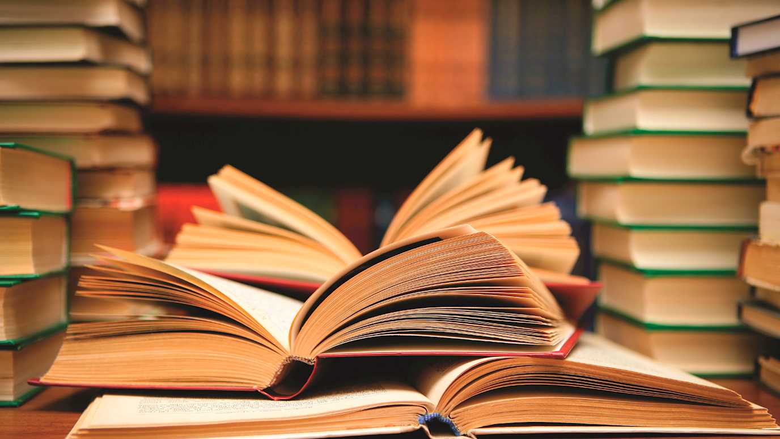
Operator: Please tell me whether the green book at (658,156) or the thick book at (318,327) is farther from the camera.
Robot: The green book
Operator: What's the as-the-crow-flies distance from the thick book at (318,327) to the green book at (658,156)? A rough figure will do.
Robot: 0.28 metres
